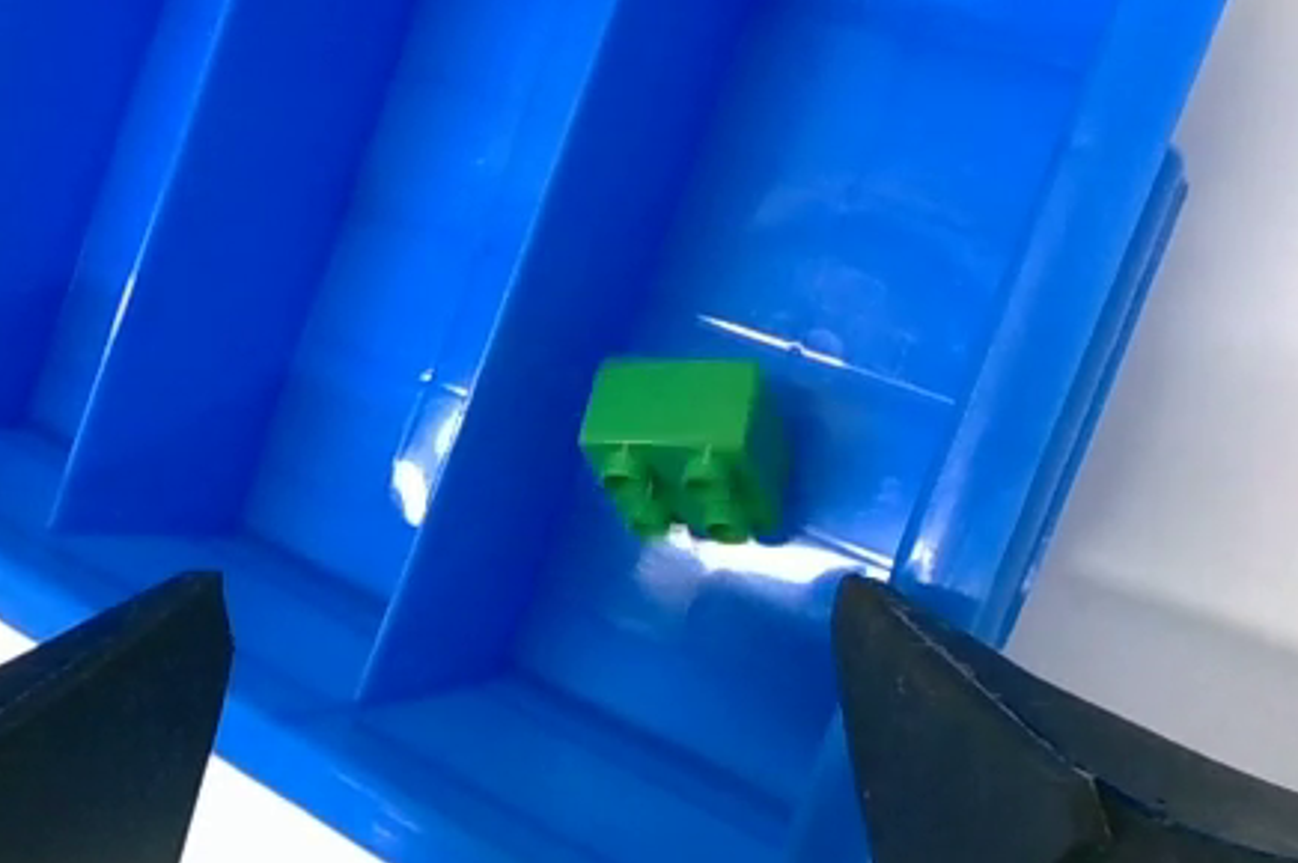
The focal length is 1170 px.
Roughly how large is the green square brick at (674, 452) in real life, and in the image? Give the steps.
Actual size ≈ 4.0 cm
Opposite edges: (584, 452), (787, 452)
Size in pixels = 787 - 584 = 203 px
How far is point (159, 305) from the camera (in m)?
0.243
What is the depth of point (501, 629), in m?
0.242
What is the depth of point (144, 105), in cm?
31.4
